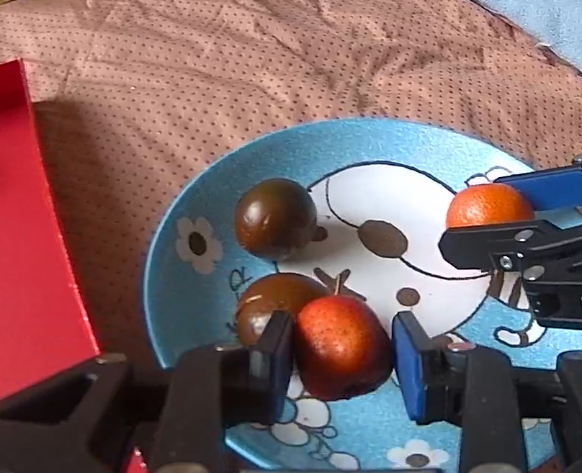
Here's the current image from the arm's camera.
(1) What depth would a depth sensor at the camera report for the spot at pixel x=88, y=340? Give it in centimetres.
Solution: 21.1
(2) Less than 35cm between the lens and the spot at pixel x=321, y=377?
Solution: Yes
(3) Is the spot at pixel x=331, y=314 nearer than 20cm to the camera or not?
Solution: Yes
(4) What distance separates the spot at pixel x=313, y=167 from the camera? Give it in centimetres.
Solution: 28.3
(5) In this image, which is closer: the spot at pixel x=250, y=68 or the spot at pixel x=159, y=386?
Solution: spot at pixel x=159, y=386
